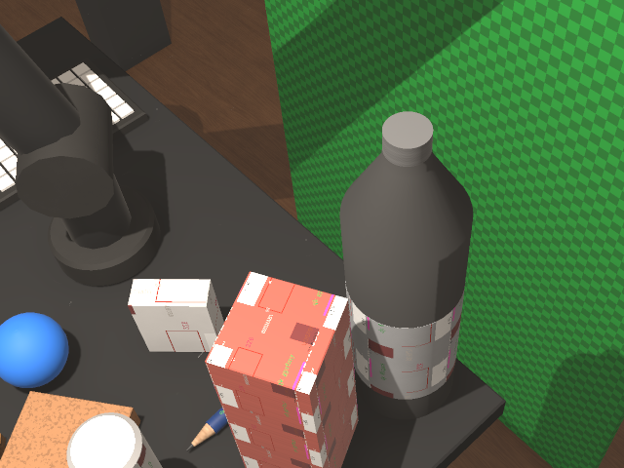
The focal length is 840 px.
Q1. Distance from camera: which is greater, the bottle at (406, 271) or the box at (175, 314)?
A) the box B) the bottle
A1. A)

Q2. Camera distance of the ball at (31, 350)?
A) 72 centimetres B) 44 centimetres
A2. A)

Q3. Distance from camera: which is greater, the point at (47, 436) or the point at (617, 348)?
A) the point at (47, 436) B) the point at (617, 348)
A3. B)

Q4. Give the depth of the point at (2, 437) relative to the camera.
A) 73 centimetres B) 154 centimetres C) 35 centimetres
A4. A)

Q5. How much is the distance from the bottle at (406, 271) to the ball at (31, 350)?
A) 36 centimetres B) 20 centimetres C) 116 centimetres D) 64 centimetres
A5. A)

